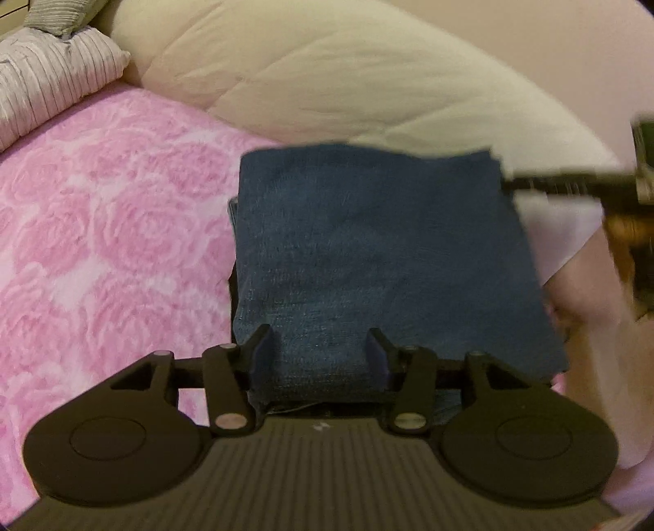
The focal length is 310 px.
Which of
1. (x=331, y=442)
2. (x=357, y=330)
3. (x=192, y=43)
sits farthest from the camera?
(x=192, y=43)

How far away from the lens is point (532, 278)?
0.258 meters

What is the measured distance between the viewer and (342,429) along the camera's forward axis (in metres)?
0.061

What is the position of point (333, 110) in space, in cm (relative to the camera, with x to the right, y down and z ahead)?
(1.1, -21.2, 37.4)

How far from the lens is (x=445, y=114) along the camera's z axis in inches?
13.30

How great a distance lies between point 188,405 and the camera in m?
0.206

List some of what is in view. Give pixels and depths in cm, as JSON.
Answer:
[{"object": "bed", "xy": [102, 229], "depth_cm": 25.9}]

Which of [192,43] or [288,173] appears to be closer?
[288,173]

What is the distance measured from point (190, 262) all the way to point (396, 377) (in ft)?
0.789

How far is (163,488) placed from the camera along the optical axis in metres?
0.038

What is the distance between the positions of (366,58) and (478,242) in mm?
271

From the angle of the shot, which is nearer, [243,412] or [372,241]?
[243,412]

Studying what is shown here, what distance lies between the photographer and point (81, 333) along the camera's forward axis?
0.665 feet

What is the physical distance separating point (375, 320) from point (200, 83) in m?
0.450

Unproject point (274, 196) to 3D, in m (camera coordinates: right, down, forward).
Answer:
(-0.036, -0.050, 0.209)

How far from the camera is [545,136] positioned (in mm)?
316

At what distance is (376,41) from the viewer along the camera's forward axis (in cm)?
30.6

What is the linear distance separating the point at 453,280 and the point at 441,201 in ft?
0.264
